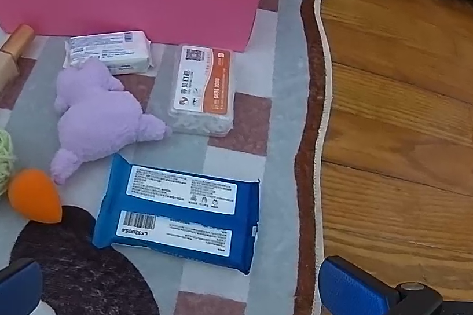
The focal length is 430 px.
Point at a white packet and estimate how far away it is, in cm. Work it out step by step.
Pixel: (109, 50)
Opposite edges: (65, 58), (150, 51)
Span in pixels = √((150 − 65)² + (58 − 51)²) = 85 px
Physical span ≈ 8.8 cm
Depth = focal length × physical span / span in pixels = 430 × 8.8 / 85 = 44.5 cm
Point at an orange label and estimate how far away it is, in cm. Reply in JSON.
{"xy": [204, 89], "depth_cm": 39.3}
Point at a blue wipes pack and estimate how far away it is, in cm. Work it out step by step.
Pixel: (178, 211)
Opposite edges: (102, 199), (257, 229)
Span in pixels = √((257 − 102)² + (229 − 199)²) = 158 px
Physical span ≈ 13.0 cm
Depth = focal length × physical span / span in pixels = 430 × 13.0 / 158 = 35.4 cm
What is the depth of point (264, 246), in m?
0.36
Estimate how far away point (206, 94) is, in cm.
39.1
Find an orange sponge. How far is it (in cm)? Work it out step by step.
Pixel: (36, 199)
Opposite edges: (34, 168), (34, 221)
Span in pixels = 221 − 168 = 53 px
Physical span ≈ 4.4 cm
Depth = focal length × physical span / span in pixels = 430 × 4.4 / 53 = 35.7 cm
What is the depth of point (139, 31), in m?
0.44
